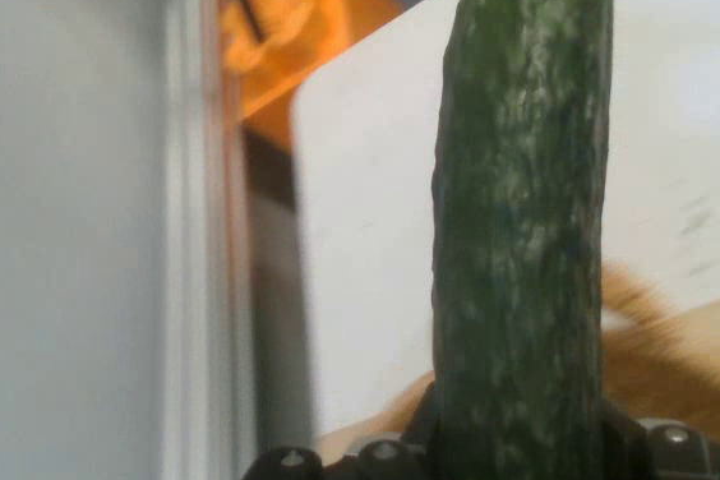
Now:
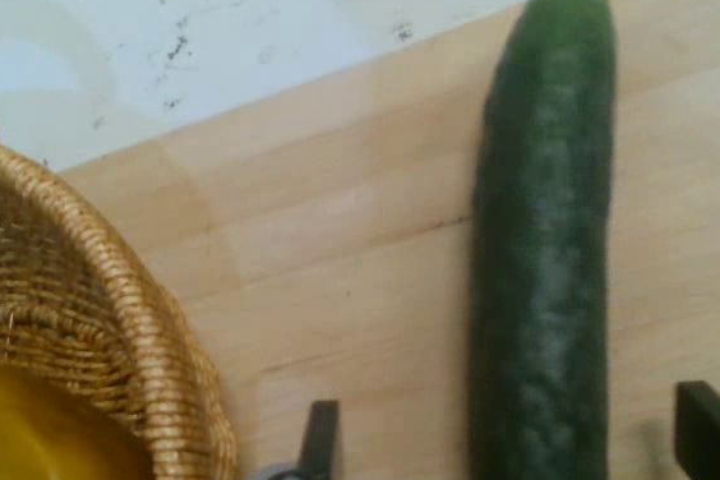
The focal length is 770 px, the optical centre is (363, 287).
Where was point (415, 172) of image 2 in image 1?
out of view
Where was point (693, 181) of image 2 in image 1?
out of view
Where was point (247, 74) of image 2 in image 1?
out of view
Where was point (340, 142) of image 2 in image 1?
out of view
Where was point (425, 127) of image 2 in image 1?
out of view
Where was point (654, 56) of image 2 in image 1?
out of view
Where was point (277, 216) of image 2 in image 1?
out of view
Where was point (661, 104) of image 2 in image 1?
out of view
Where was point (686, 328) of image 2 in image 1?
out of view
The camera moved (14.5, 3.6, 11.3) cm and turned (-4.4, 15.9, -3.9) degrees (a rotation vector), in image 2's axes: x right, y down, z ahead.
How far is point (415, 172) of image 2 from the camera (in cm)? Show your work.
Same point in image 1: out of view, so can't triangulate
Depth by eye: about 25.7 cm
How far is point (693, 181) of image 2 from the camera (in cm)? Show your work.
Same point in image 1: out of view, so can't triangulate
Depth by eye: about 22.8 cm
